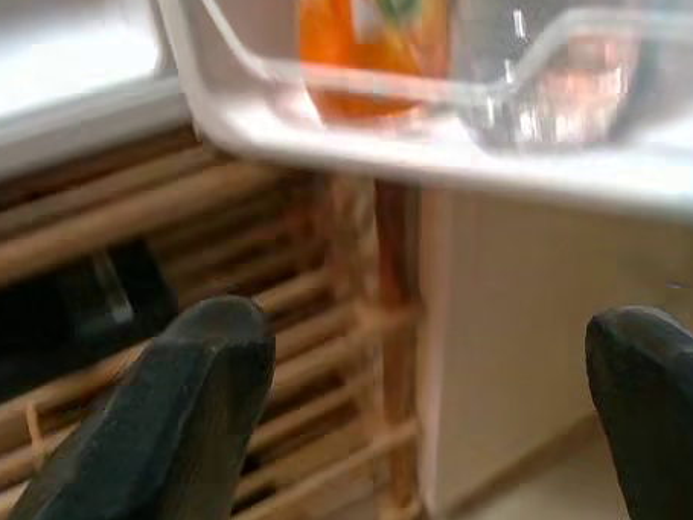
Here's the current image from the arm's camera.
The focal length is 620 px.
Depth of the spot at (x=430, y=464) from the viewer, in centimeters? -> 80.2 centimeters
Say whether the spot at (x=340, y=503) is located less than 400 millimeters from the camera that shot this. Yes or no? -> No
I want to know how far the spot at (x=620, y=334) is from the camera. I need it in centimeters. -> 8.6 centimeters
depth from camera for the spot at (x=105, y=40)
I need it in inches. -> 15.7 inches
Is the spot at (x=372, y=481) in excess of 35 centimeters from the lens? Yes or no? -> Yes
